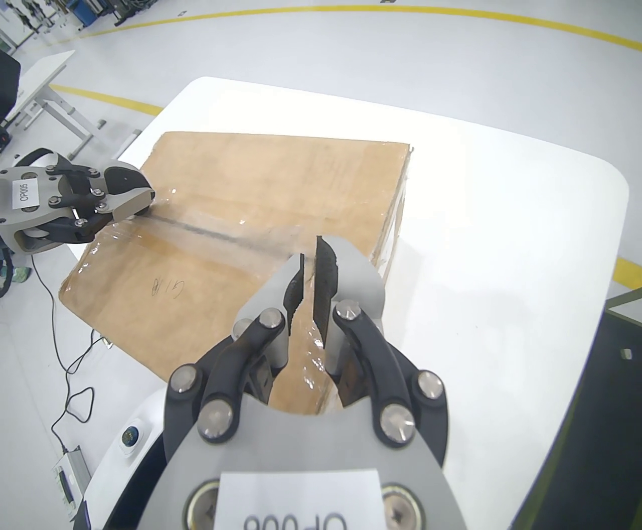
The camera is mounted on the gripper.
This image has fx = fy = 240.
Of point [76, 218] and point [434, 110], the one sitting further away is point [434, 110].
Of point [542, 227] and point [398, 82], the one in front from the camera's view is point [542, 227].
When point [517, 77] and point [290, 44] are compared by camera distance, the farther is point [290, 44].
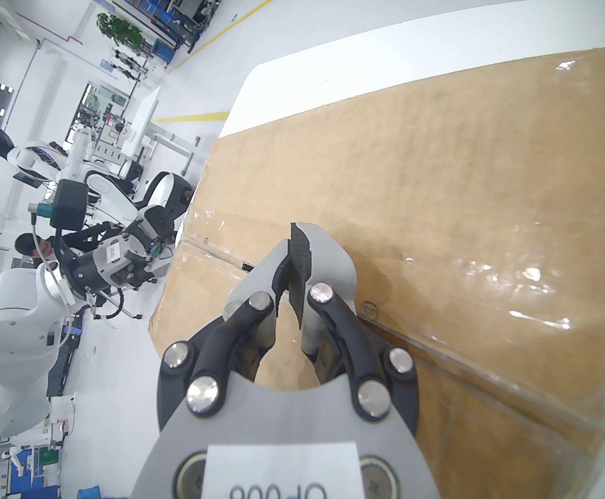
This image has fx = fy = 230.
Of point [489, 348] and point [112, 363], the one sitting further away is point [112, 363].
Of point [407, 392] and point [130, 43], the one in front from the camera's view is point [407, 392].
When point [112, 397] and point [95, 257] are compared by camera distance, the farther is point [112, 397].
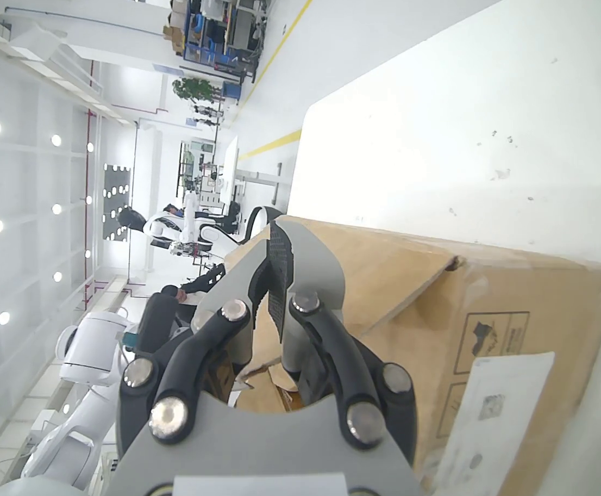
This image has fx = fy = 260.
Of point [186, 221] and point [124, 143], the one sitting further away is point [124, 143].
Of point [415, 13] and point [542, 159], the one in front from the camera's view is point [542, 159].
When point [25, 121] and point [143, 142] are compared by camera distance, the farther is point [143, 142].
